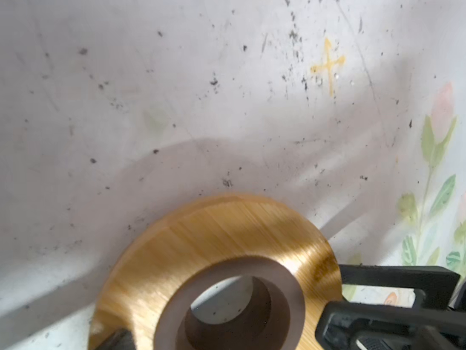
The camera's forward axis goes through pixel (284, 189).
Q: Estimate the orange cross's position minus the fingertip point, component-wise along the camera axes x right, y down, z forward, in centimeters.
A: 3.0, -11.0, 5.8
